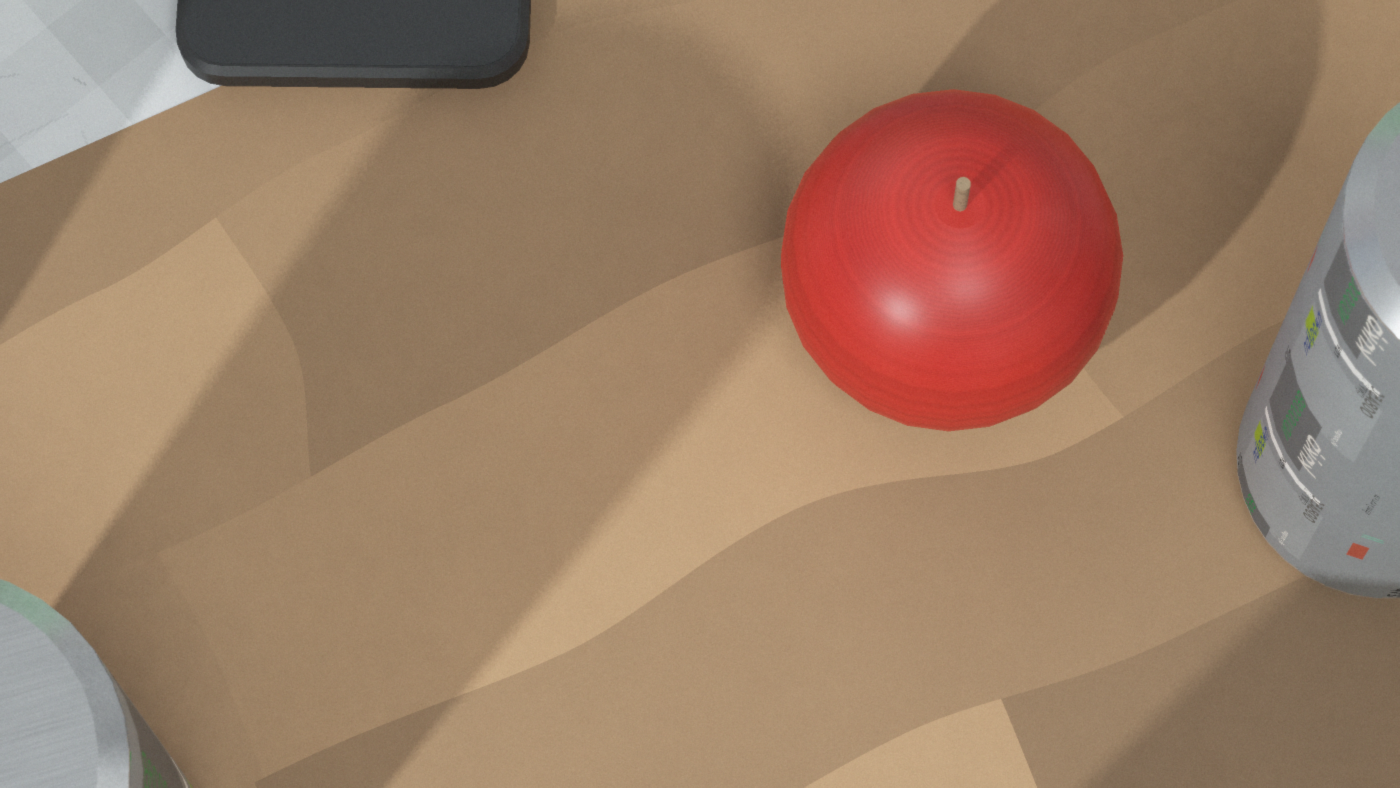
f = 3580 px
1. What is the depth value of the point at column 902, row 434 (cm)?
roughly 67.8 cm
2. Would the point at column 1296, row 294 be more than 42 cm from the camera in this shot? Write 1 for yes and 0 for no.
1
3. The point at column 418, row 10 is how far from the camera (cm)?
roughly 69.7 cm
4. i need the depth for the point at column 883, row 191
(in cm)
roughly 63.3 cm
